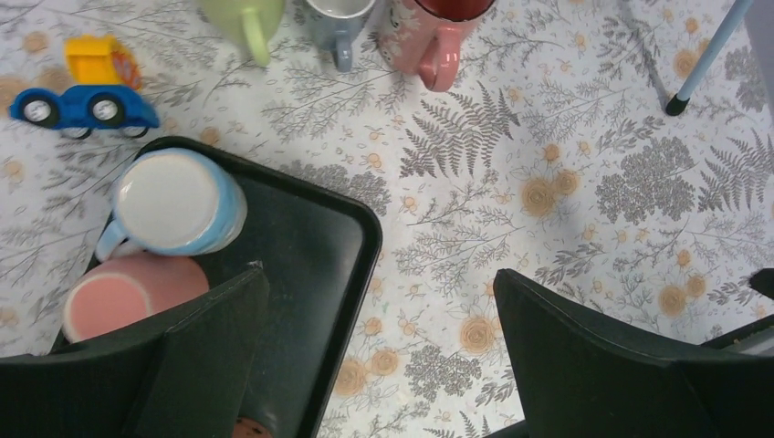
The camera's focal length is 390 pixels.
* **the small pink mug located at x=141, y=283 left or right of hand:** Left.
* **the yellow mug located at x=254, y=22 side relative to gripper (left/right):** Left.
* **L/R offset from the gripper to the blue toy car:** Left: 0.24 m.
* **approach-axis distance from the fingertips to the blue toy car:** 0.19 m.
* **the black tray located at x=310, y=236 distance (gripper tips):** 0.26 m.
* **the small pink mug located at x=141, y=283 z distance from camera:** 0.27 m.
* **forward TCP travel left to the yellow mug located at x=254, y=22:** 0.24 m.
